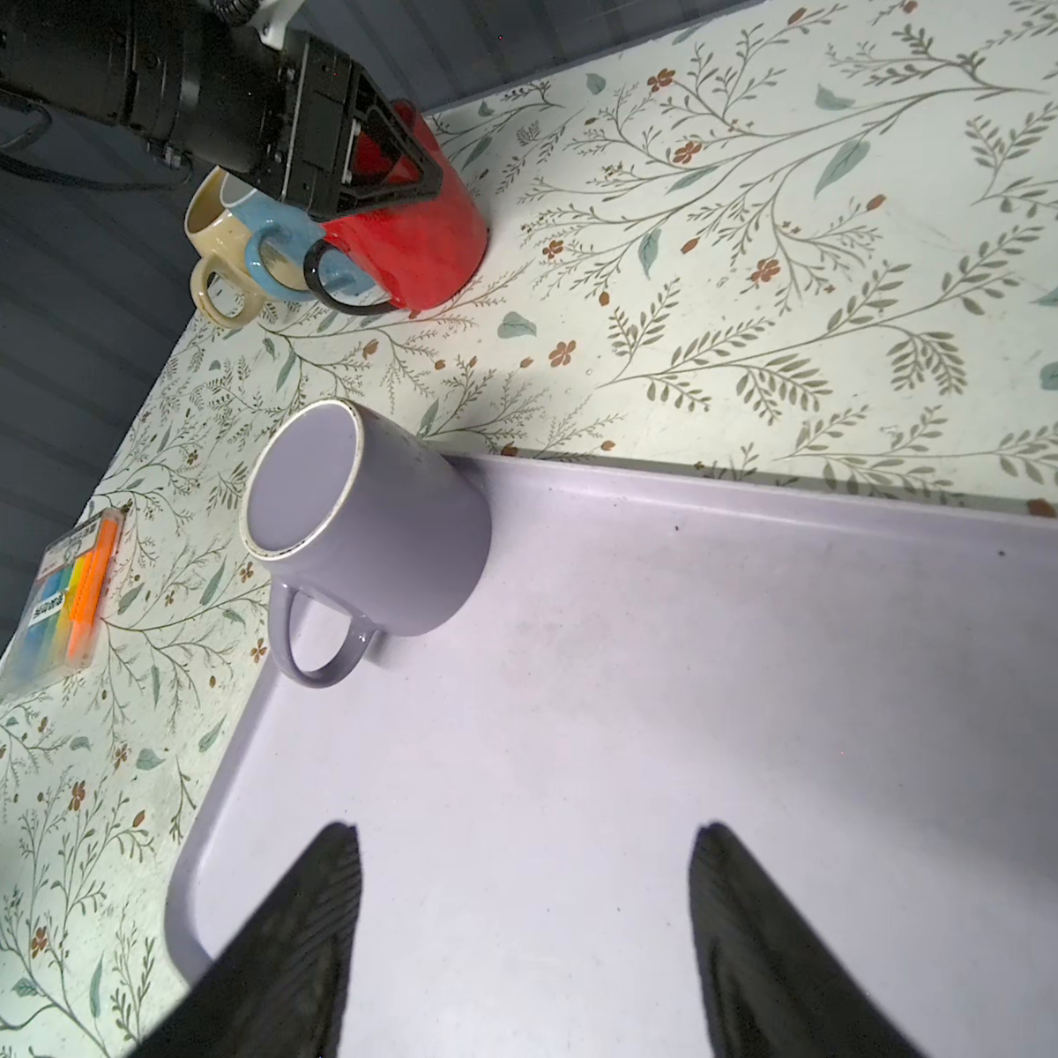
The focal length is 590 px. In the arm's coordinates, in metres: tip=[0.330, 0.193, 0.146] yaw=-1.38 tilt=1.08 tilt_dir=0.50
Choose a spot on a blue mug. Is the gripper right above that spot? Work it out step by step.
Blue mug: pixel (283, 229)
Spot straight below the gripper: (719, 871)
Gap right in the image ≈ -0.211 m
Gap up in the image ≈ 0.357 m
Image right, in the arm's axes = (cos(yaw), sin(yaw)) = (cos(-1.38), sin(-1.38)) = (0.190, -0.982)
Image up, in the arm's axes = (-sin(yaw), cos(yaw)) = (0.982, 0.190)
Move = gap right × image right + gap up × image up = -0.211 × (0.190, -0.982) + 0.357 × (0.982, 0.190) = (0.310, 0.275) m
New position = tip + move = (0.330, 0.193) + (0.310, 0.275) = (0.640, 0.468) m
Length of the move = √(0.310² + 0.275²) = 0.414 m
Lined up (within 0.02 m)? 0.414 ≥ 0.02, so no
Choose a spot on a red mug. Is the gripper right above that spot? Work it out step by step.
Red mug: pixel (418, 244)
Spot straight below the gripper: (719, 871)
Gap right in the image ≈ -0.119 m
Gap up in the image ≈ 0.321 m
Image right, in the arm's axes = (cos(yaw), sin(yaw)) = (cos(-1.38), sin(-1.38)) = (0.190, -0.982)
Image up, in the arm's axes = (-sin(yaw), cos(yaw)) = (0.982, 0.190)
Move = gap right × image right + gap up × image up = -0.119 × (0.190, -0.982) + 0.321 × (0.982, 0.190) = (0.293, 0.178) m
New position = tip + move = (0.330, 0.193) + (0.293, 0.178) = (0.623, 0.371) m
Length of the move = √(0.293² + 0.178²) = 0.343 m
Lined up (within 0.02 m)? 0.343 ≥ 0.02, so no
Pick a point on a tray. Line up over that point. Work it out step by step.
Tray: pixel (994, 718)
Spot straight below the gripper: (719, 871)
Gap right in the image ≈ 0.087 m
Gap up in the image ≈ 0.035 m
Image right, in the arm's axes = (cos(yaw), sin(yaw)) = (cos(-1.38), sin(-1.38)) = (0.190, -0.982)
Image up, in the arm's axes = (-sin(yaw), cos(yaw)) = (0.982, 0.190)
Move = gap right × image right + gap up × image up = 0.087 × (0.190, -0.982) + 0.035 × (0.982, 0.190) = (0.051, -0.079) m
New position = tip + move = (0.330, 0.193) + (0.051, -0.079) = (0.381, 0.114) m
Length of the move = √(0.051² + (-0.079)²) = 0.094 m
Already lined up (within 0.02 m)? 0.094 ≥ 0.02, so no
